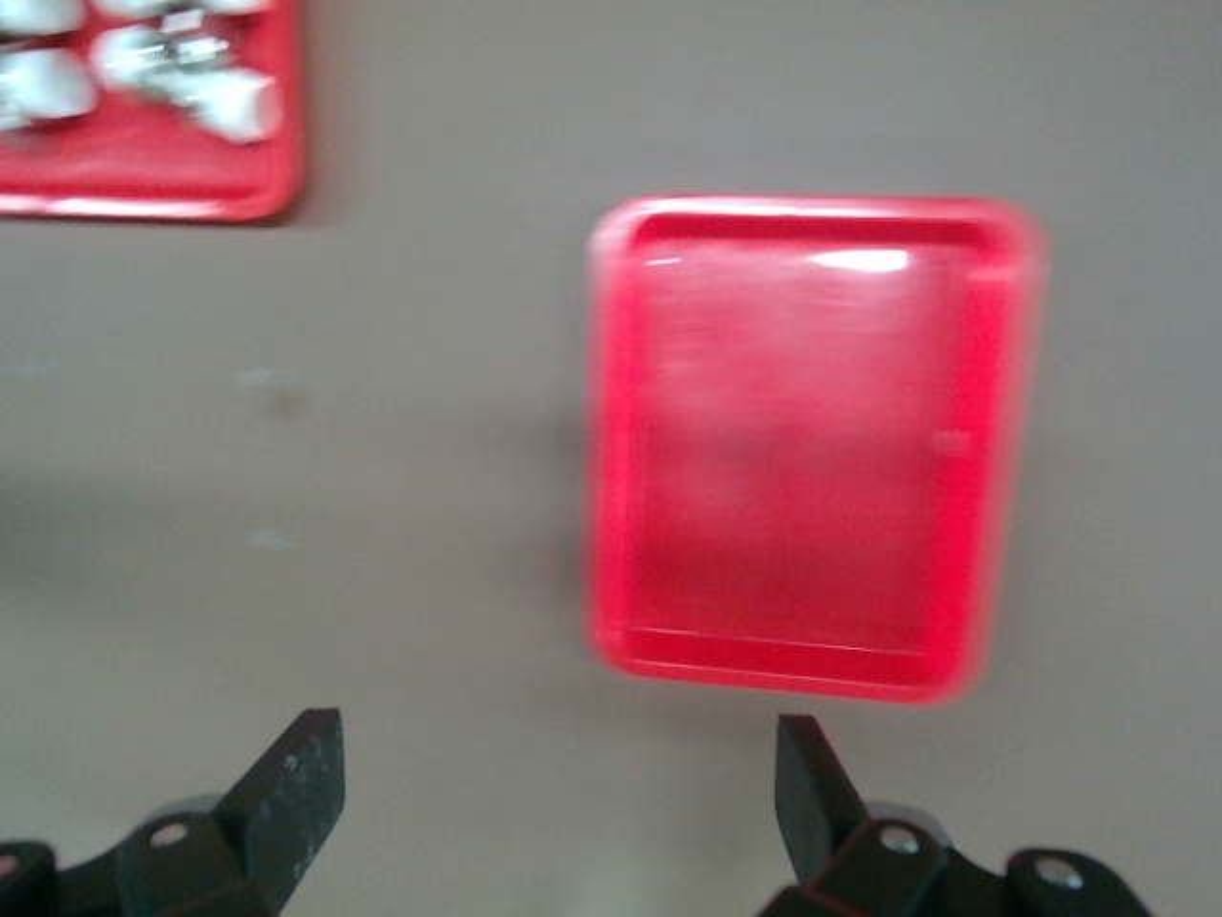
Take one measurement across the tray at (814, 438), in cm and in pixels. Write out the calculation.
Actual size ≈ 33.4 cm
Edge pixels: (815, 197), (815, 692)
Size in the image = 692 - 197 = 495 px
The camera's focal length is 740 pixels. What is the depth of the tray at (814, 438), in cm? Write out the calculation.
Depth = focal length × actual size / size in the image = 740 × 33.4 / 495 = 49.9 cm
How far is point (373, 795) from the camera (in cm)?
63.6
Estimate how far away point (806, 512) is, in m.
0.526
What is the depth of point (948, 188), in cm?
46.9
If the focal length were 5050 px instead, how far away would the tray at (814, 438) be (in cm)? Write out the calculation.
Depth = focal length × actual size / size in the image = 5050 × 33.4 / 495 = 340.7 cm
